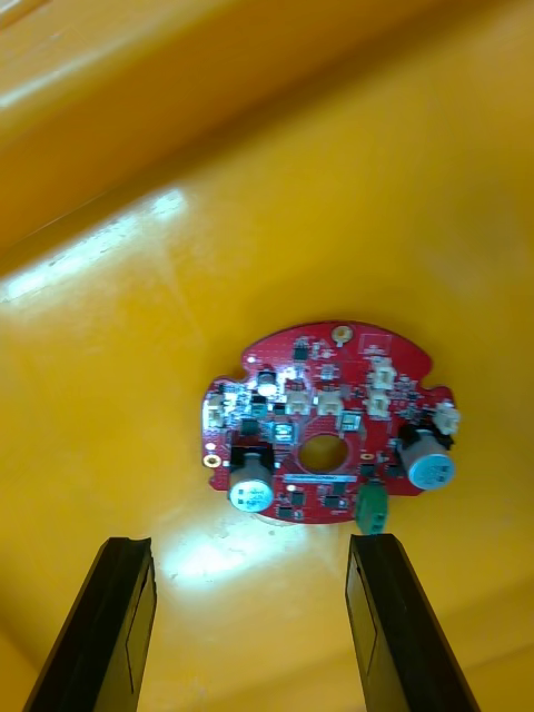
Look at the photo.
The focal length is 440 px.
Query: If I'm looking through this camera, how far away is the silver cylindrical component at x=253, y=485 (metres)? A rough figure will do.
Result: 0.15
